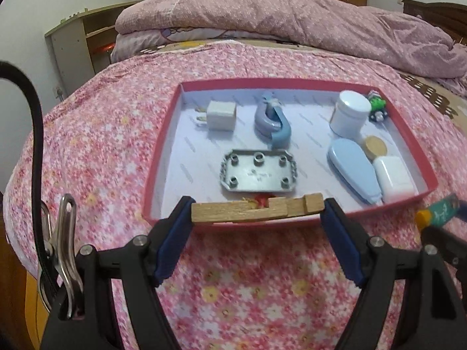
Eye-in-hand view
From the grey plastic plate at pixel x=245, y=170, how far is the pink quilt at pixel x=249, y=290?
They're about 10.6cm apart.
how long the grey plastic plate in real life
Probably 6.9cm.
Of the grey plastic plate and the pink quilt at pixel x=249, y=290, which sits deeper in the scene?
The grey plastic plate sits farther back.
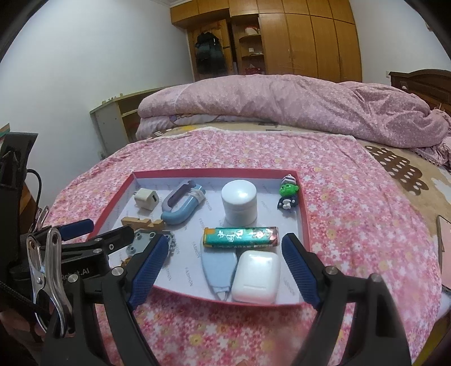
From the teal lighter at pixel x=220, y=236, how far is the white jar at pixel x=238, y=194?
They're about 5.0cm apart.
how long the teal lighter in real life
Probably 7.9cm.
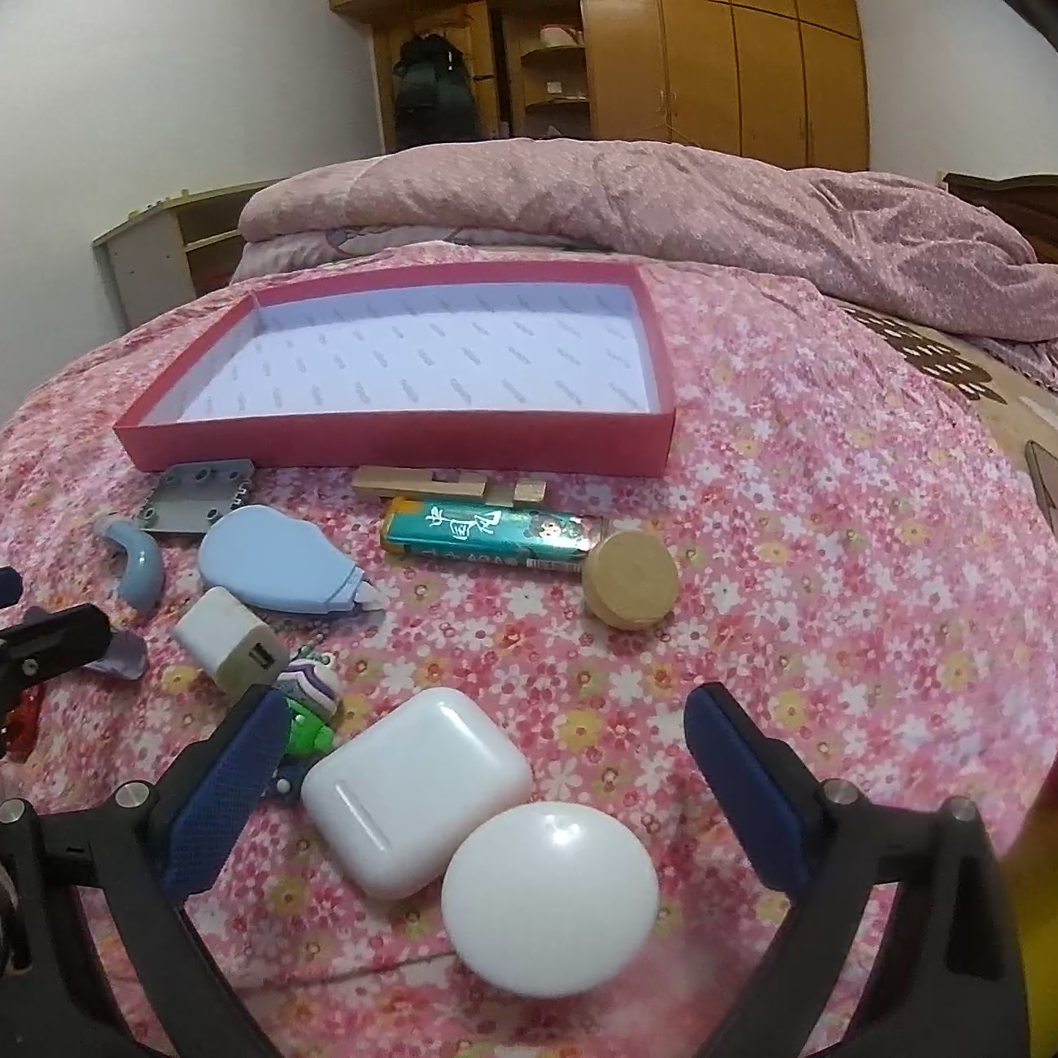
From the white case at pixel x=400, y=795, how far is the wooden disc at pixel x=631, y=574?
They're about 9.2cm apart.
